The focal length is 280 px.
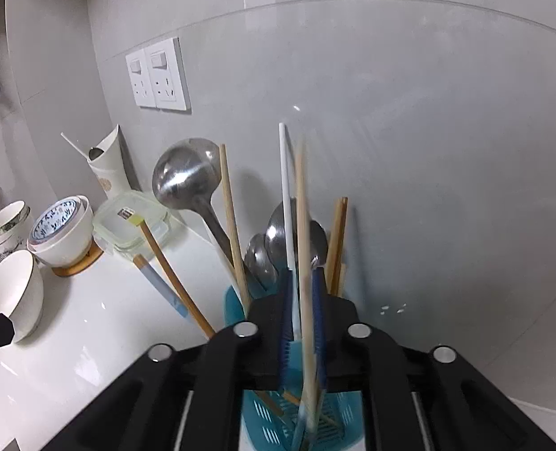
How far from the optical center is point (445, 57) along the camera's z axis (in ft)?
0.33

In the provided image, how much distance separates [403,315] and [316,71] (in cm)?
22.6

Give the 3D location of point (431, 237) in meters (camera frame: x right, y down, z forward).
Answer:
(0.106, 0.010, 0.170)

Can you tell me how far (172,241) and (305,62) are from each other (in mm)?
413

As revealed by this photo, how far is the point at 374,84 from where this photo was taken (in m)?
0.14

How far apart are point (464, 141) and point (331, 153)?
95mm

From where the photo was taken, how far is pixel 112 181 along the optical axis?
0.53 metres

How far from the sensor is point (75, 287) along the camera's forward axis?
0.41 m

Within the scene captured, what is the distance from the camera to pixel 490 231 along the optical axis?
134 millimetres

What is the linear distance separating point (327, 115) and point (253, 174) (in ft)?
0.36

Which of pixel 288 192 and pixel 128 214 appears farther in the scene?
pixel 128 214

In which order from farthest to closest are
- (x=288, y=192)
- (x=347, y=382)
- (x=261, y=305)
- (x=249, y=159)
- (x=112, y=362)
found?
1. (x=112, y=362)
2. (x=249, y=159)
3. (x=288, y=192)
4. (x=261, y=305)
5. (x=347, y=382)

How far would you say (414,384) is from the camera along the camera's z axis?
0.07m

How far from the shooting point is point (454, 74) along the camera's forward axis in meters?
0.10

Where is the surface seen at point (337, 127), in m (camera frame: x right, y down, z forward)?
(0.039, -0.065, 0.173)

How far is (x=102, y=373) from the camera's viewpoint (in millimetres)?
291

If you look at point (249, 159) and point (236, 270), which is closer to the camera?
point (236, 270)

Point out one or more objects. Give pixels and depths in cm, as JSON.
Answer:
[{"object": "chopstick", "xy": [304, 258], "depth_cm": 12.4}, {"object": "ladle", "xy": [184, 180], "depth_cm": 19.6}]
